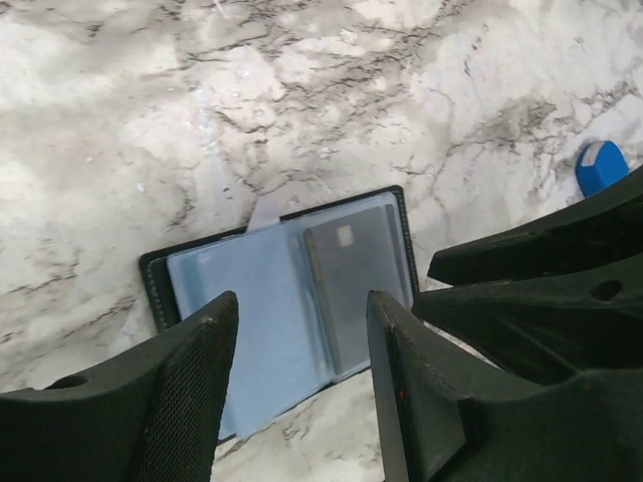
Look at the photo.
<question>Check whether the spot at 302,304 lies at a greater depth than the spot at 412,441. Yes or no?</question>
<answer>yes</answer>
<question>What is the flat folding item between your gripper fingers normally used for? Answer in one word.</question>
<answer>Storage</answer>
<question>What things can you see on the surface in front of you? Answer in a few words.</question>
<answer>An open wallet-like holder and a blue object</answer>
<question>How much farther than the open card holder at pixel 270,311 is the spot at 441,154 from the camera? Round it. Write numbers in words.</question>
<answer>seven centimetres</answer>
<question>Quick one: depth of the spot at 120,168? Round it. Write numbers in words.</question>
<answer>nineteen centimetres</answer>
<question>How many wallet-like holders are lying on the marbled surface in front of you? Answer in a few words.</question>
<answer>Just one</answer>
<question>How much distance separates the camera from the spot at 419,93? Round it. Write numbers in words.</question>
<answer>twenty-eight centimetres</answer>
